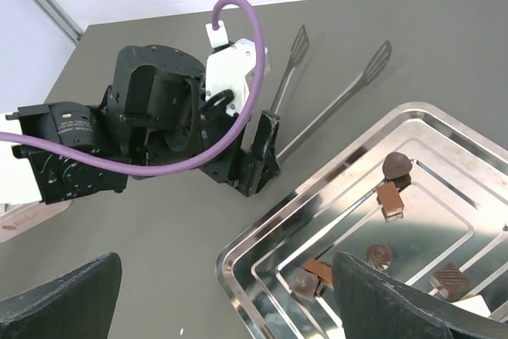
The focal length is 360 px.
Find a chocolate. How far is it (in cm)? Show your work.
Pixel: (380, 257)
Edges: (367, 249), (390, 263)
Apparent span = √((390 − 367)² + (263 − 249)²) = 27 px
Real span ≈ 2.8 cm
Depth = focal length × real span ÷ apparent span = 360 × 2.8 ÷ 27 = 37.3 cm
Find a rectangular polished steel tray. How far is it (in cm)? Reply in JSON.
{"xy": [463, 219], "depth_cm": 38.3}
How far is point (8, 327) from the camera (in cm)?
7.4
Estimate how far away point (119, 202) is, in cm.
58.4
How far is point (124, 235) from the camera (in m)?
0.552
